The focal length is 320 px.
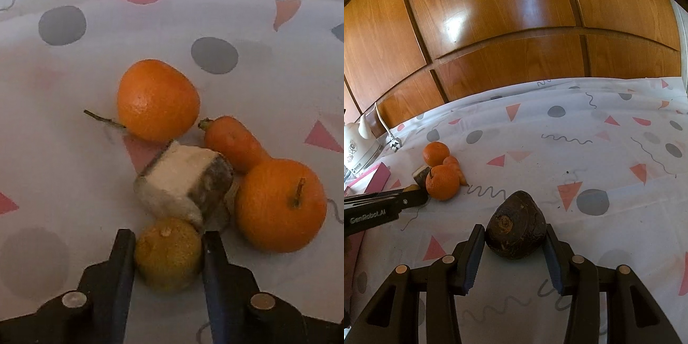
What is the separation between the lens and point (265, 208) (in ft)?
0.373

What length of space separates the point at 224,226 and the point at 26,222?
3.35 inches

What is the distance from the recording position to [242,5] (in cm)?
19.7

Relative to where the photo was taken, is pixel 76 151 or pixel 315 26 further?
pixel 315 26

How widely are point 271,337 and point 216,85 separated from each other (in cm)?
14.4

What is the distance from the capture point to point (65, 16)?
173mm

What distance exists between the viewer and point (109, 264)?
0.097 metres

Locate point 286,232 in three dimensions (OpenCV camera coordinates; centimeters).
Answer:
(4.3, 2.3, 11.2)

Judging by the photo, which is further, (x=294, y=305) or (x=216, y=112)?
(x=216, y=112)

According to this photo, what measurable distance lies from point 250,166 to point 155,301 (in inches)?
2.88

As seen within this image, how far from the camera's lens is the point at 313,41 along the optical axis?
21.7 cm

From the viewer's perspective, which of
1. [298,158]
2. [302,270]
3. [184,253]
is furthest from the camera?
[298,158]

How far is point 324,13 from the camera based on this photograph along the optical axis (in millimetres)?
214

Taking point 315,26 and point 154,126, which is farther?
point 315,26

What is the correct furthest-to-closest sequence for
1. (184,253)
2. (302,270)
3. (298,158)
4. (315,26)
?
(315,26) → (298,158) → (302,270) → (184,253)

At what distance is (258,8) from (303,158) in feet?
0.381

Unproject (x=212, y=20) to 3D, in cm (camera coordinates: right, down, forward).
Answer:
(2.8, -10.2, 19.7)

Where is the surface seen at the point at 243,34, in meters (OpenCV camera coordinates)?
(0.050, -0.095, 0.203)

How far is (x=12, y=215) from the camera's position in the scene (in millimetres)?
124

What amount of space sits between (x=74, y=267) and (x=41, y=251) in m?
0.015

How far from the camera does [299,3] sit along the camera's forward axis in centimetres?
20.4

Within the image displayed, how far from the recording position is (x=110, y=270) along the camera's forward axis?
0.094 meters
